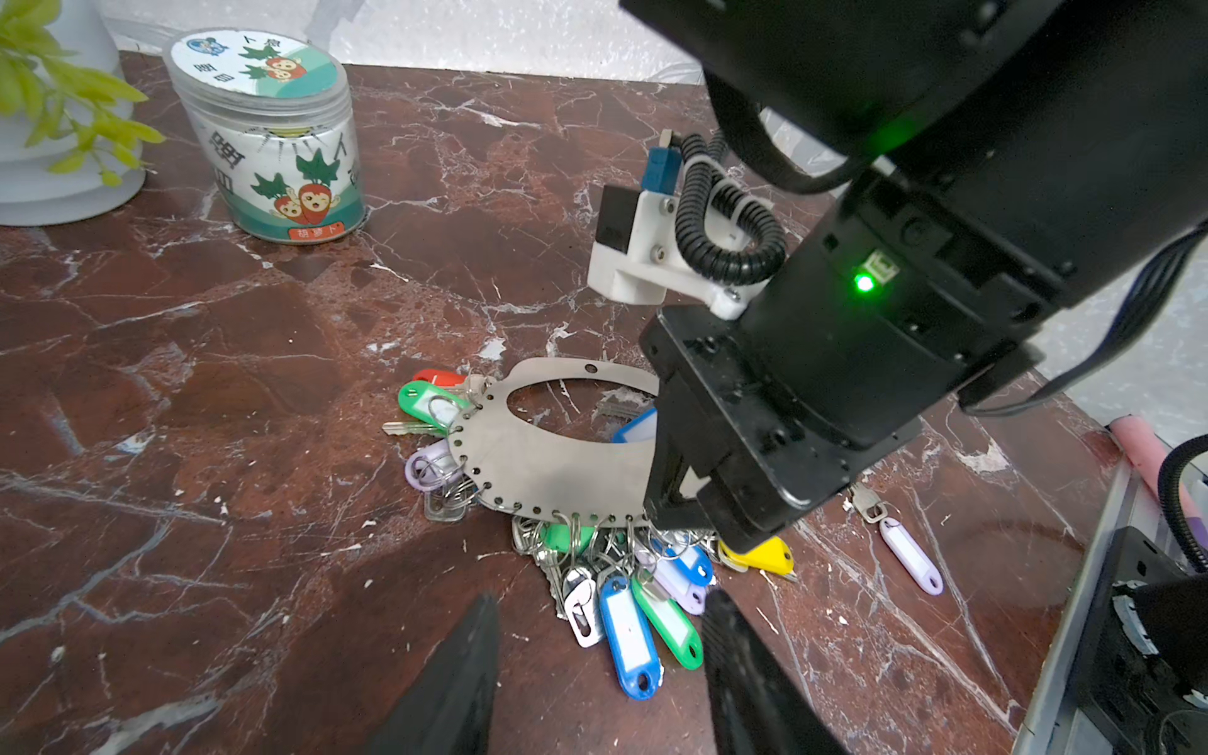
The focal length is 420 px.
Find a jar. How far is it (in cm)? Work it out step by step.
Location: (262, 87)
Endpoints: (208, 159), (350, 96)
Apparent size = sqrt((350 - 208)^2 + (159 - 96)^2) = 155 px
Real size: about 8.6 cm
Distance = focal length * real size / apparent size = 420 * 8.6 / 155 = 23.3 cm
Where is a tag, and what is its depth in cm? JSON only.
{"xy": [639, 669], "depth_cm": 19.4}
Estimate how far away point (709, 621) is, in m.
0.089
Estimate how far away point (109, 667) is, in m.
0.154
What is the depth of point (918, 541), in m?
0.295
